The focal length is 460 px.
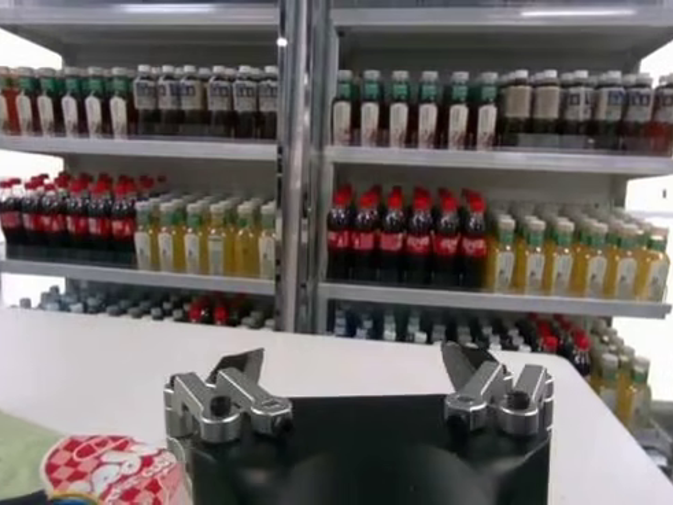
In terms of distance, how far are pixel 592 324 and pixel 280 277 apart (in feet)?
3.045

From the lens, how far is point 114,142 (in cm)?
123.4

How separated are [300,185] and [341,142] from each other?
18.8 centimetres

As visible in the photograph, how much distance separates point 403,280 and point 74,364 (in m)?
0.818

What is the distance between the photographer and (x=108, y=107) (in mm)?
1266

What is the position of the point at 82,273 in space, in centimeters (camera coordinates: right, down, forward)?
(-72.0, 6.1, 129.5)

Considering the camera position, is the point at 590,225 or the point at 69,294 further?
the point at 69,294

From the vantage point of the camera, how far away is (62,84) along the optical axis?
1.282 metres

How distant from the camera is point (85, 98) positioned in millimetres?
1272

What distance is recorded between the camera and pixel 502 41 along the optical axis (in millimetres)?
1243

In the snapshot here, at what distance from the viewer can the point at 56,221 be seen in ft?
4.265

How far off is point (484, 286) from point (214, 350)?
79.4 centimetres

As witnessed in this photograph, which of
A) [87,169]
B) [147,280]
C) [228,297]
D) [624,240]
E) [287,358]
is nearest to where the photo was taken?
[287,358]

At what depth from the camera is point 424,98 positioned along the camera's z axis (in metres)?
1.150

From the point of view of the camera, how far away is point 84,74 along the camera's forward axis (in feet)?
4.152

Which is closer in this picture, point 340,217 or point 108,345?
point 108,345

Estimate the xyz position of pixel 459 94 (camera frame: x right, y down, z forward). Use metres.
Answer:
(0.308, -0.394, 1.131)

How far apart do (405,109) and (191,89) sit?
0.569 m

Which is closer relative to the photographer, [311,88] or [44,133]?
[311,88]

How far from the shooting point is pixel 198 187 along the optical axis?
1.556m

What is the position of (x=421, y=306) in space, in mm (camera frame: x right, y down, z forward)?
(261, 166, 1389)

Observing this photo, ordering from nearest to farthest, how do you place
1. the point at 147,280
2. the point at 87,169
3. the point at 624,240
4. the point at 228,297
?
the point at 624,240 < the point at 147,280 < the point at 228,297 < the point at 87,169

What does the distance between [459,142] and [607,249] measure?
453 mm
